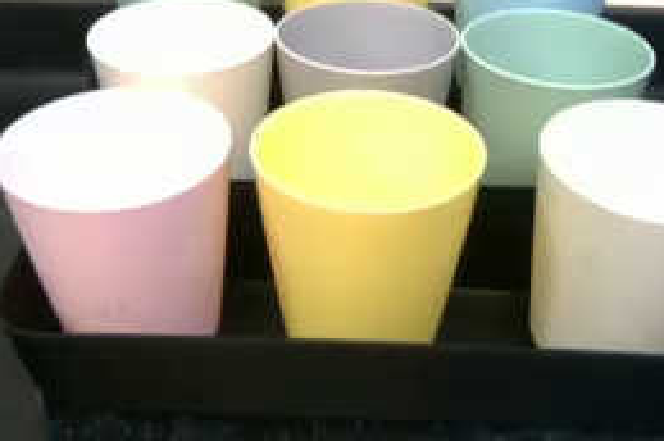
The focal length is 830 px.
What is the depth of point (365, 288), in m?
0.262
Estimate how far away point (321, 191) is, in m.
0.304
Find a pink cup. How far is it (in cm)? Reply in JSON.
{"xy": [108, 160], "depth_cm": 28.2}
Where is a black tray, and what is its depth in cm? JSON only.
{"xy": [480, 380], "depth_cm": 26.8}
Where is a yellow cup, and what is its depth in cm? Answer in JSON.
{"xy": [365, 155], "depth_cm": 30.2}
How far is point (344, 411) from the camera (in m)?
0.283
